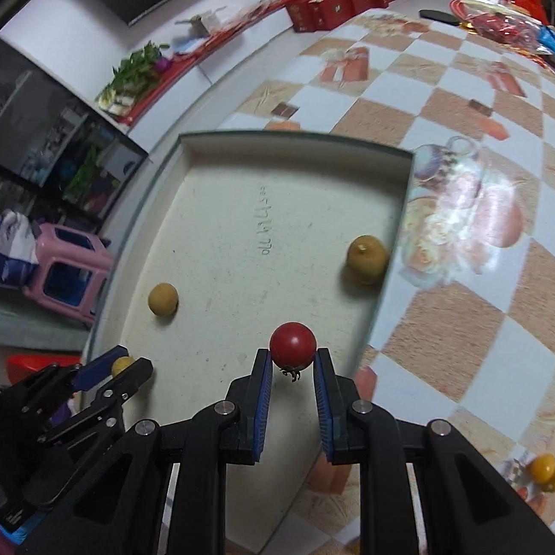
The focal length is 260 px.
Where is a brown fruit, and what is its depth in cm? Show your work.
Location: (367, 259)
Endpoints: (352, 241), (383, 276)
Size in the image = √((383 − 352)² + (276 − 241)²) = 47 px
Actual size ≈ 2.6 cm
Depth = focal length × actual size / size in the image = 260 × 2.6 / 47 = 14.4 cm
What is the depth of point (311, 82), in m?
0.220
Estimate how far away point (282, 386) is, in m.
0.161
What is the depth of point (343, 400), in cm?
8.2
